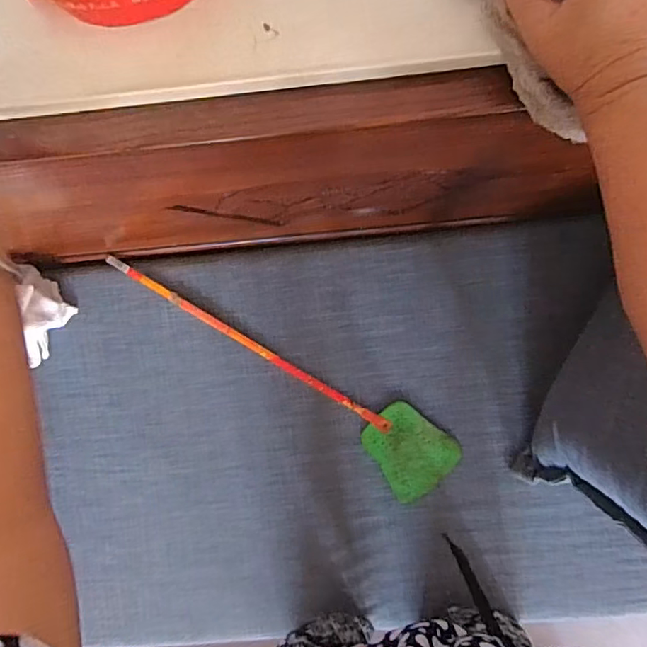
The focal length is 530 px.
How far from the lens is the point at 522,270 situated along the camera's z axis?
32.35 inches

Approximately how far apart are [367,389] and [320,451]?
12.3cm

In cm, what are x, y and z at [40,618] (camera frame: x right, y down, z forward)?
(-14.1, 14.7, 26.2)

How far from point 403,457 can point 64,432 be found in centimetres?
53.7

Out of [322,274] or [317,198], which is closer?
[317,198]

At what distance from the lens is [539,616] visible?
0.80 meters

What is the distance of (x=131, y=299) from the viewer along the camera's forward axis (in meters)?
0.84

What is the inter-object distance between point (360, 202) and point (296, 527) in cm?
51.2

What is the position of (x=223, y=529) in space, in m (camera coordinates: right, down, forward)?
(-0.159, 0.327, 0.838)

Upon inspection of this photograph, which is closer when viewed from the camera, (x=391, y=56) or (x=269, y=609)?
(x=391, y=56)

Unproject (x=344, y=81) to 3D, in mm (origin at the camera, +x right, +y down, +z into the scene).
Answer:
(15, -171, 372)

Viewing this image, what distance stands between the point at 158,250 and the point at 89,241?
10.5 centimetres

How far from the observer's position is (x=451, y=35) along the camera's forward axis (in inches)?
13.91

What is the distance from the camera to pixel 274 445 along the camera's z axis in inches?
32.76

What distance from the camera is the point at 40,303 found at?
788mm

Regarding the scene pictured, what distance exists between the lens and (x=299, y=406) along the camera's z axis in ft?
2.71

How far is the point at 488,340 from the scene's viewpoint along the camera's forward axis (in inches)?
32.10

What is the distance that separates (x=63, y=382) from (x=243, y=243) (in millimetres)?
364

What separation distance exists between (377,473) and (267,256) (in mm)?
379

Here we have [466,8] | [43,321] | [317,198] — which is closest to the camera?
[466,8]

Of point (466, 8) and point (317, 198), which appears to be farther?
point (317, 198)

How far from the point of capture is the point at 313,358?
828 millimetres

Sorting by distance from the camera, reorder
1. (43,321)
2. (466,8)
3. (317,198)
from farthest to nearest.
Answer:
(43,321) → (317,198) → (466,8)
